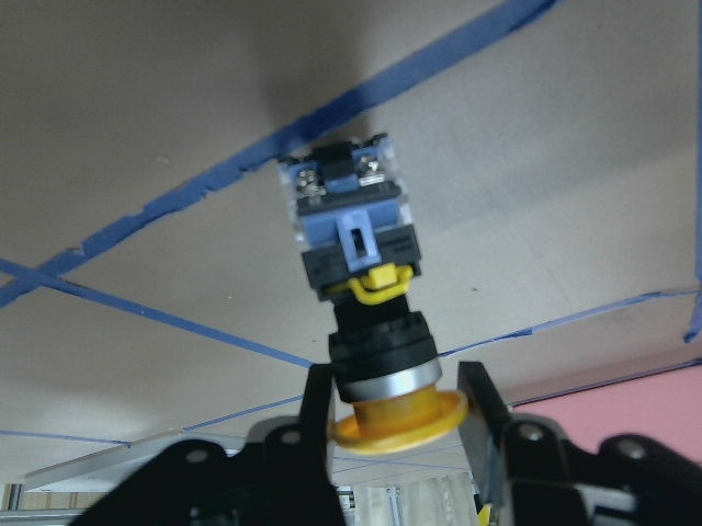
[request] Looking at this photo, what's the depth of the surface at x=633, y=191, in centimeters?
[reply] Roughly 21.1 cm.
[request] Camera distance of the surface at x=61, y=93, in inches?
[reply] Somewhere near 5.0 in.
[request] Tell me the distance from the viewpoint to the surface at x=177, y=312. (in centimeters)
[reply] 26.7 cm.
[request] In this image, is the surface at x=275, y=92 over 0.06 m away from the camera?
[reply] yes
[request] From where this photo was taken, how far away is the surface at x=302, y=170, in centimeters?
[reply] About 12.7 cm from the camera.
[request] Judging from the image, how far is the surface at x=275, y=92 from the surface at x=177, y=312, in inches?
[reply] Approximately 6.5 in.
